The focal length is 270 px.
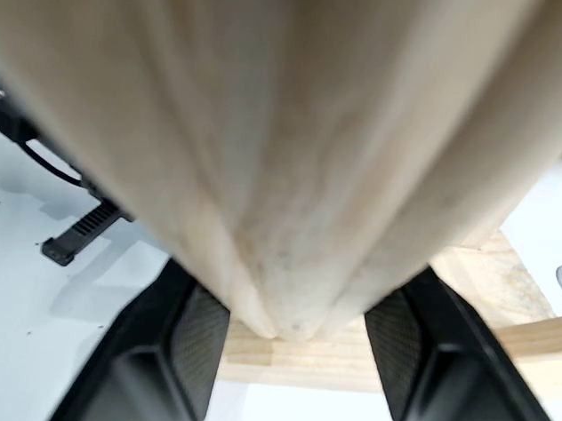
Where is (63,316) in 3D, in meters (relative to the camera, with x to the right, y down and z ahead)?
(-0.124, 0.061, 0.153)

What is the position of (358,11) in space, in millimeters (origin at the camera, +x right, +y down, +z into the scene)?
(11, -27, 38)

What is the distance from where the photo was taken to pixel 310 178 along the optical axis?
0.160ft

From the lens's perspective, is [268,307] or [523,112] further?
[268,307]

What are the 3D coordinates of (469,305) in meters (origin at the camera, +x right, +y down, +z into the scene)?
(0.042, 0.021, 0.059)

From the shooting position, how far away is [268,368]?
0.131m

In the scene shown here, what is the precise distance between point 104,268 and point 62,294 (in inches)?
0.99

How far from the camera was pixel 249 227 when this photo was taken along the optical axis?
0.186 feet

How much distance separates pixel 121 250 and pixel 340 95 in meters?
0.195

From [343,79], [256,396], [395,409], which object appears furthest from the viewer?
[256,396]

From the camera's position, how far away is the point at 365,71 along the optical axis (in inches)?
1.54

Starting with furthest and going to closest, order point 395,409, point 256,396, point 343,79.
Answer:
point 256,396
point 395,409
point 343,79

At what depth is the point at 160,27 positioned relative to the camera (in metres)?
0.044

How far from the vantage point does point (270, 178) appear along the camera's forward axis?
5.0 centimetres

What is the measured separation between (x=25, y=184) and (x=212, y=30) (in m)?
0.264

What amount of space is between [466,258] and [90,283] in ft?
0.863

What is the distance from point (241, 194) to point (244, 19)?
1.07 inches

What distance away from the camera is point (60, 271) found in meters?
0.172

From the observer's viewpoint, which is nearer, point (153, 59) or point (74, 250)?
point (153, 59)

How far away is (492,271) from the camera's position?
7.66 inches

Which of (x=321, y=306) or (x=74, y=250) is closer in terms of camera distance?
(x=321, y=306)

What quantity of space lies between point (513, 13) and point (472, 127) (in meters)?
0.017

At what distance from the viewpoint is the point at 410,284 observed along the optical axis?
62 millimetres
